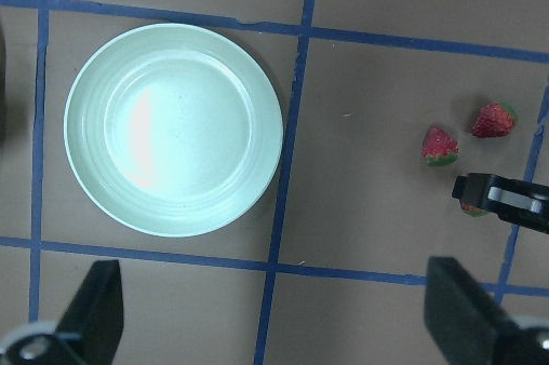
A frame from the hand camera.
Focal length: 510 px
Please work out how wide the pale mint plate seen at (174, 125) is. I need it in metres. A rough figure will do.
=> 0.20 metres
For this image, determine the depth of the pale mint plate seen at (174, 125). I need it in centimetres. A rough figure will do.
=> 47 centimetres
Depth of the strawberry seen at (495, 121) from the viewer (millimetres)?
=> 455 millimetres
